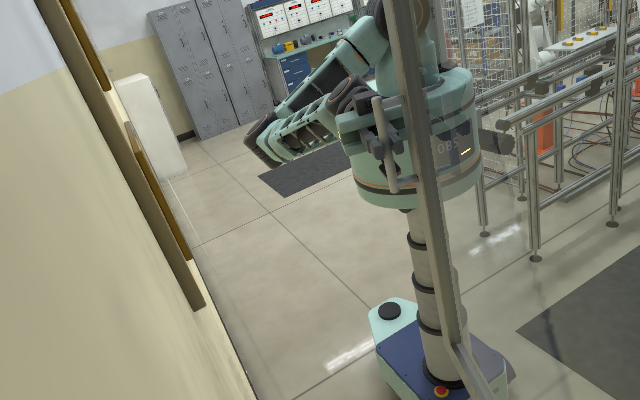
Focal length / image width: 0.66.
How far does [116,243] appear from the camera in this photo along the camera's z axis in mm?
187

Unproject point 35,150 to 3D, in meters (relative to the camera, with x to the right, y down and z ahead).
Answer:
(-0.083, -0.014, 0.125)

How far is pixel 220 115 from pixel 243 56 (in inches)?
35.72

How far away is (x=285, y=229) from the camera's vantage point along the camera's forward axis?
10.618 feet

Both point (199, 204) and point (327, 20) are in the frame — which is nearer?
point (199, 204)

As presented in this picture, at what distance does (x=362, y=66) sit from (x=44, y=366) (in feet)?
3.192

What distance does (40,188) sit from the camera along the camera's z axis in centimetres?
11.2

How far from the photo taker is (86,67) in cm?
35.3

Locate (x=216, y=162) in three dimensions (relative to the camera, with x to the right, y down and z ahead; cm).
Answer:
(-125.4, -45.4, 516.5)

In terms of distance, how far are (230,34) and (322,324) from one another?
4941 mm

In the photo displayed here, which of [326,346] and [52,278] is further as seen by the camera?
[326,346]

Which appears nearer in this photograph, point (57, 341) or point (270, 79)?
point (57, 341)

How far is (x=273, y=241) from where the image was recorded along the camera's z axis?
3124 millimetres

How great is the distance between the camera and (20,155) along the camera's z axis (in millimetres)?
108

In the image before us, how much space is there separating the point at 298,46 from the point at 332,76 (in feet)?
18.825

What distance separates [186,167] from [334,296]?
333.3cm

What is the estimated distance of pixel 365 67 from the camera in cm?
97.5

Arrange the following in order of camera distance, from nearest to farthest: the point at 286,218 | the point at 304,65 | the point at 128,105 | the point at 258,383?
the point at 258,383, the point at 286,218, the point at 128,105, the point at 304,65

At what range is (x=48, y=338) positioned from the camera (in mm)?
74

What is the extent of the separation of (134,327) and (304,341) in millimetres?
2118

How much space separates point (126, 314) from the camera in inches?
5.58

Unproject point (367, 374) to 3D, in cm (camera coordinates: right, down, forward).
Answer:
(20.9, 76.8, 187.8)

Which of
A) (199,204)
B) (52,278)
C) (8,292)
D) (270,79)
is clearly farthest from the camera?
(270,79)
